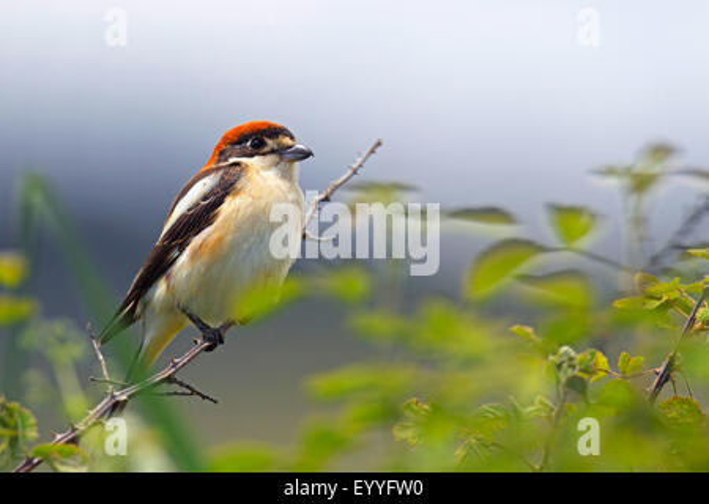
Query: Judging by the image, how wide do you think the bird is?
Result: My estimate is 70 millimetres.
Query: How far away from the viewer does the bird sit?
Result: Roughly 688 millimetres.
